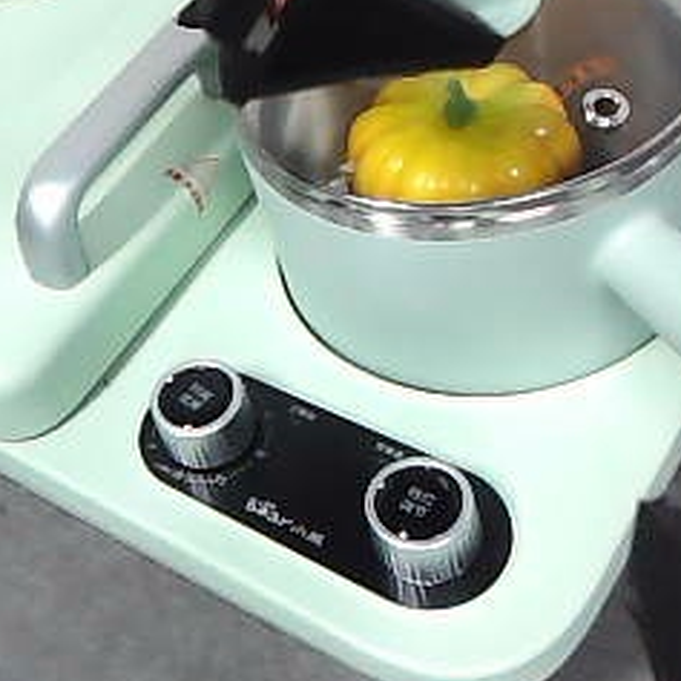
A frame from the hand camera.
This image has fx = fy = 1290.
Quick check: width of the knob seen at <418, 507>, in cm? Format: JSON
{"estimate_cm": 3.2}

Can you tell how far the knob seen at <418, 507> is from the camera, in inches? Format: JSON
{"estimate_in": 15.5}

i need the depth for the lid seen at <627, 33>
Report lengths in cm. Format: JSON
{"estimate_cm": 42.5}

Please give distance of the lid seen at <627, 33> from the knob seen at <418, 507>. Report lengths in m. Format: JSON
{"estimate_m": 0.170}

